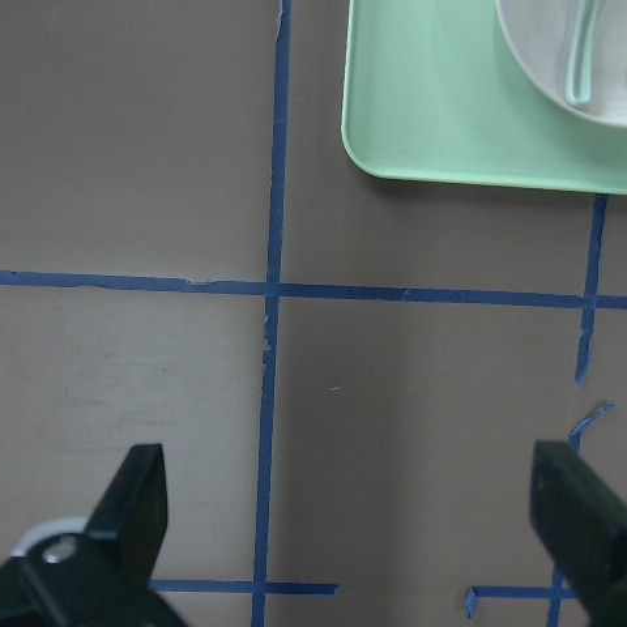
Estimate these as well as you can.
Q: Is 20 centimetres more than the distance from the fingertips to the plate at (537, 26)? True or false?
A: False.
